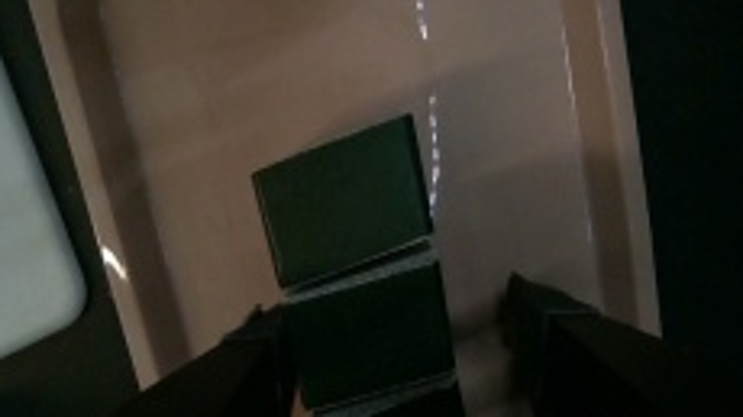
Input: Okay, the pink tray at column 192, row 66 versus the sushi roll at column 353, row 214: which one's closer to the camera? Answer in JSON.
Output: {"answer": "sushi roll"}
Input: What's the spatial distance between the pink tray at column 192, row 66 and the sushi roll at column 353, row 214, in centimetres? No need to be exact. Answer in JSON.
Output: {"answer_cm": 6}
